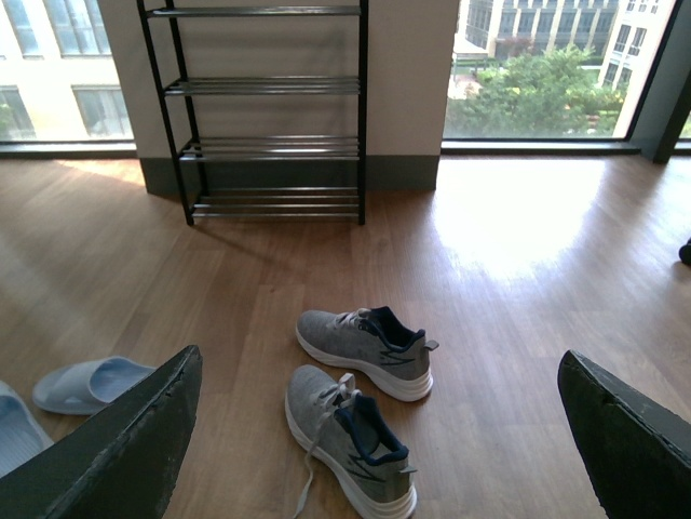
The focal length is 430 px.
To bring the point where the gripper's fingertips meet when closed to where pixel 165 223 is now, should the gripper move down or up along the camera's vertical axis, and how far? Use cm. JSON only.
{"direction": "up", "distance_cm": 14.0}

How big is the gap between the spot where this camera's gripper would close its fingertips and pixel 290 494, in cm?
56.7

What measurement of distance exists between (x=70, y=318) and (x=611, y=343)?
105.8 centimetres

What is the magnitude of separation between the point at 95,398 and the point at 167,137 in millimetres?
763

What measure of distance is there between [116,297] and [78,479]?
970 mm

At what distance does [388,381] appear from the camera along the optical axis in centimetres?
68.4

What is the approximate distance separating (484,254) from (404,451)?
67.7 centimetres

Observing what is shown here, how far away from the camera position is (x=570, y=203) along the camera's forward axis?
1328 mm

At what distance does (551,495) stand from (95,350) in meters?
0.781

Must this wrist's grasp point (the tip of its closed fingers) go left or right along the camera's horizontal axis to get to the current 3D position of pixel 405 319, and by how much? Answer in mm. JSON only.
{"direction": "right", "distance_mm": 111}

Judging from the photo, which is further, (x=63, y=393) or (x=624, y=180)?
(x=624, y=180)

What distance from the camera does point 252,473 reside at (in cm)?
60.5

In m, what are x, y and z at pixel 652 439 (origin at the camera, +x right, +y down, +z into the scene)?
(0.052, 0.029, 0.071)

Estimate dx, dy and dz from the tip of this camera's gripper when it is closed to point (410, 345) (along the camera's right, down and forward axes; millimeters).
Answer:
(92, 102, 563)

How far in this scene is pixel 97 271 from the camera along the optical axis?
1.000 m

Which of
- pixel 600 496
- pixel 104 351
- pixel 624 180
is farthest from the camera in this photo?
pixel 624 180

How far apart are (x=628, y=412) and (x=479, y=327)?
2.625ft

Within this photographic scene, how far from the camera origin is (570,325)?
2.772 ft

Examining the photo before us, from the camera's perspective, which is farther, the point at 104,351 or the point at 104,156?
the point at 104,156

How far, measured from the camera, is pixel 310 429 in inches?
22.79

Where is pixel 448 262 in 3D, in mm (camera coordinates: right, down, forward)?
(249, -6, 1042)

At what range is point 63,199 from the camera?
4.434ft

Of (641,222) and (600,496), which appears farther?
(641,222)

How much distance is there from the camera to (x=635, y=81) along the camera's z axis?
160.7cm

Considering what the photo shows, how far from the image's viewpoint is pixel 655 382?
72.7cm

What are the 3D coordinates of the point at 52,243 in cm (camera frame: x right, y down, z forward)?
(-76.3, -5.4, 110.8)

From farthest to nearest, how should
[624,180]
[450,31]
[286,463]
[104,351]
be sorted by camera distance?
[624,180]
[450,31]
[104,351]
[286,463]
